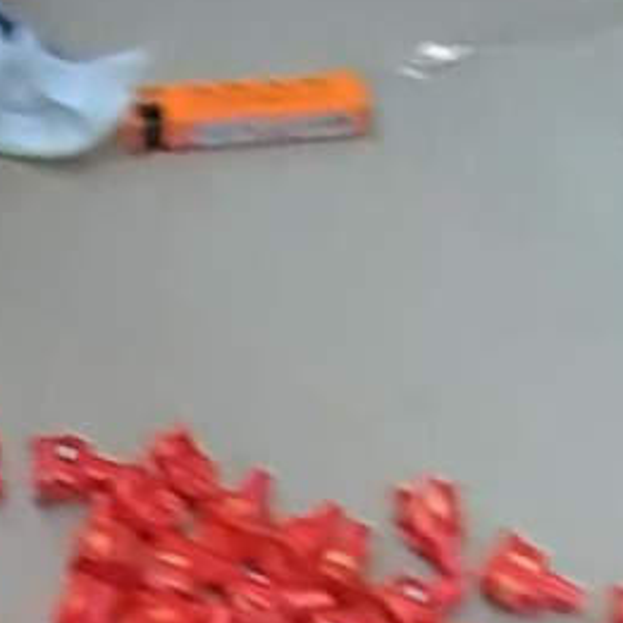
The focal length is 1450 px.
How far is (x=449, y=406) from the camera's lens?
64.2cm

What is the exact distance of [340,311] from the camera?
0.610m

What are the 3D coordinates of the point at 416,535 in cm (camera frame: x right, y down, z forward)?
(2.7, 5.7, 36.8)

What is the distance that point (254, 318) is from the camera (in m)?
0.633

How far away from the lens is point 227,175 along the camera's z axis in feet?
1.918

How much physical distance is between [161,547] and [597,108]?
24.5 centimetres

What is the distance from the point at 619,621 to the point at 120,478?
5.08 inches

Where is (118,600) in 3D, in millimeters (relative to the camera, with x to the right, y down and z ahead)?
(-46, 68, 341)

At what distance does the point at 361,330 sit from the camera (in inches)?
24.24

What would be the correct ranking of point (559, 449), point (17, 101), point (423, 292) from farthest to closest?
point (559, 449)
point (423, 292)
point (17, 101)

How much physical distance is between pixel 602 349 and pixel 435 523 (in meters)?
0.227

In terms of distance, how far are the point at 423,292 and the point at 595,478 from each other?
12.9 cm

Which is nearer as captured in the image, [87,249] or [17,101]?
[17,101]

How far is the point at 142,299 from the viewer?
2.168ft

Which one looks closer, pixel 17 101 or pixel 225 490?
pixel 225 490

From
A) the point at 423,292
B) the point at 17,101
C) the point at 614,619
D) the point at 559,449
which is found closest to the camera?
the point at 614,619

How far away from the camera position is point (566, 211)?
0.519m

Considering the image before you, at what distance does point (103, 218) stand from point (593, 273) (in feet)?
0.745

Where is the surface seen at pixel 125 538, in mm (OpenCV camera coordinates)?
(-46, 56, 356)

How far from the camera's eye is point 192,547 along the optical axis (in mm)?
355

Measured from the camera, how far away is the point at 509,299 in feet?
1.873

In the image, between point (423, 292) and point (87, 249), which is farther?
point (87, 249)

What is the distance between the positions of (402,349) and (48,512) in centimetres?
27.5
